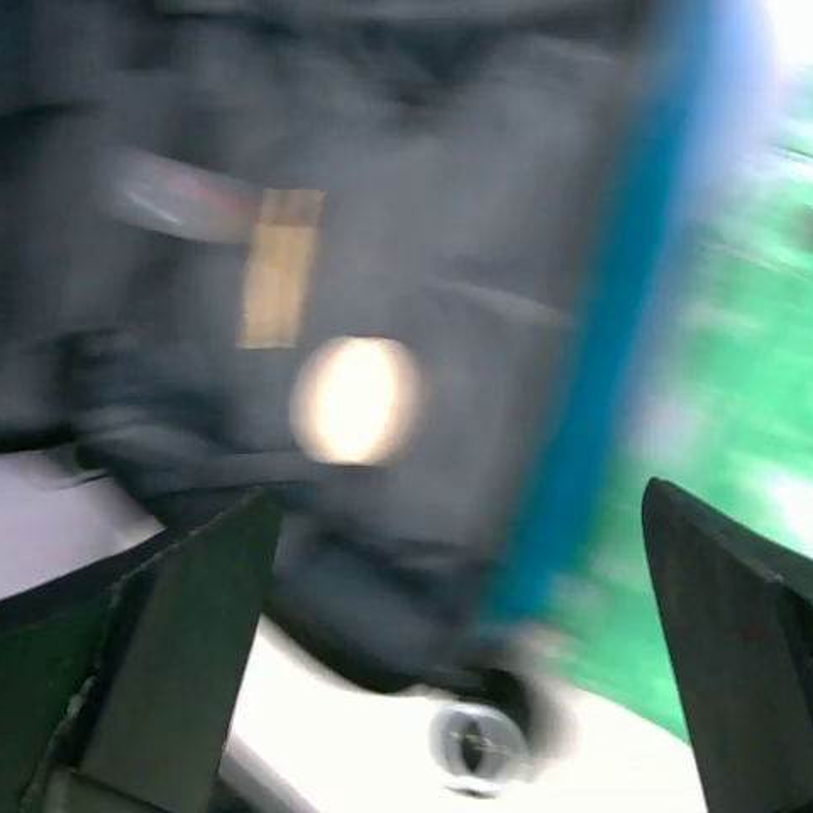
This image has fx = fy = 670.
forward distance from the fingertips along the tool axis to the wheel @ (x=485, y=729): 0.014 m
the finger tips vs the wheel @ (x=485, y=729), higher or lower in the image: higher
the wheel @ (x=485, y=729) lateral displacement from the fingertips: 0.007 m to the right
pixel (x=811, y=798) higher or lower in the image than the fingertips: lower
